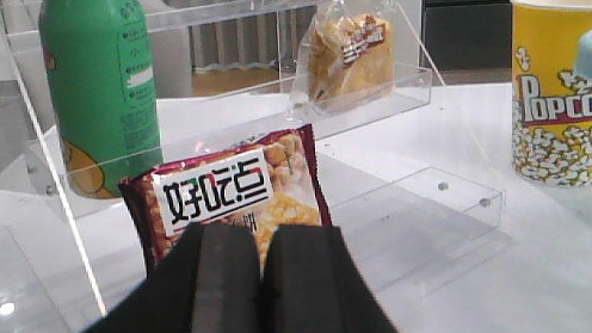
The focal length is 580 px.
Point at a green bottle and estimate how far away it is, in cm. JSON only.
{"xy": [92, 25], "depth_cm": 34.9}
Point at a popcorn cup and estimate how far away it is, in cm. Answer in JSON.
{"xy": [559, 106], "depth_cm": 55.1}
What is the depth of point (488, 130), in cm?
73.8
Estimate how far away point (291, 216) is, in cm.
40.0
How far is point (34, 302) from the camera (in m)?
0.46
